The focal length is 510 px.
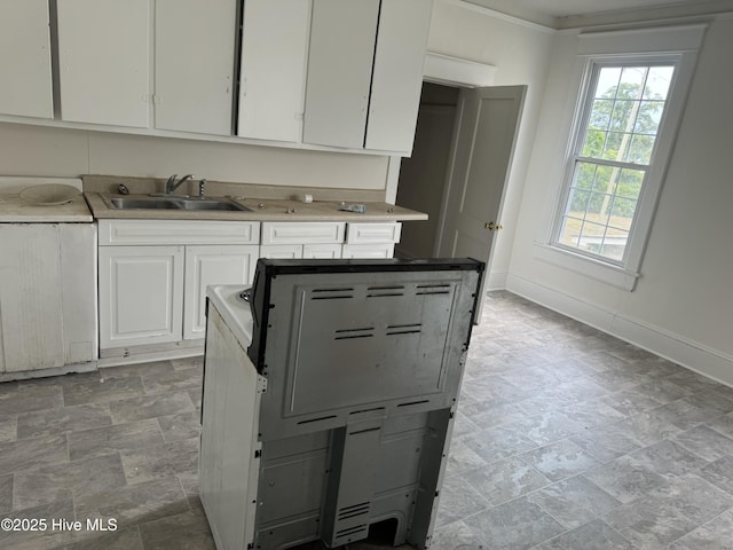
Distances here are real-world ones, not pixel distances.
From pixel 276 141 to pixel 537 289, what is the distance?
9.99ft

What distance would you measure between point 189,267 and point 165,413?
843mm

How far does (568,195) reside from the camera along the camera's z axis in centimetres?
478

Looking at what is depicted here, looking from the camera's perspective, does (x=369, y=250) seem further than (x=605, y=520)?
Yes

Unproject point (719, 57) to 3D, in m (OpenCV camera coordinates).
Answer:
(2.53, -1.55, 3.66)

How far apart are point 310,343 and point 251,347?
0.51 feet

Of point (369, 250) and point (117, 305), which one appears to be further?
point (369, 250)

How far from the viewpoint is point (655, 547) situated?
2062 mm

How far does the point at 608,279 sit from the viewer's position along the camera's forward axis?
4.42 m

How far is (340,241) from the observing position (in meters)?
3.45

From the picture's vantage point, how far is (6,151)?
9.46 ft

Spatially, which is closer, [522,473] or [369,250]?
[522,473]

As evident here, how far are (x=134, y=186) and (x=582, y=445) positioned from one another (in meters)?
3.04

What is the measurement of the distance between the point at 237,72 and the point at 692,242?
3.47 meters

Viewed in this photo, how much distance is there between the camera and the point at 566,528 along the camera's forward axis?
2.10 m

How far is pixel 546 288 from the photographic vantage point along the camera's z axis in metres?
4.98

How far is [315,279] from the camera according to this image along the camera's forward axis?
1.28 meters

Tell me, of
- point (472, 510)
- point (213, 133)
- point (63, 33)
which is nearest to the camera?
point (472, 510)

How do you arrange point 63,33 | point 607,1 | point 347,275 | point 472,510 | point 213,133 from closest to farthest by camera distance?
point 347,275, point 472,510, point 63,33, point 213,133, point 607,1

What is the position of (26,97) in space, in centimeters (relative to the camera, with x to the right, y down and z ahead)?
(-174, -91, 262)

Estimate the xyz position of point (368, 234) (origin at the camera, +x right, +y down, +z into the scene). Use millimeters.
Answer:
(12, -283, 3561)

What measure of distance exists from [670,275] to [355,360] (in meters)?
3.54

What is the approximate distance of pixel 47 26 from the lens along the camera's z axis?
257 cm
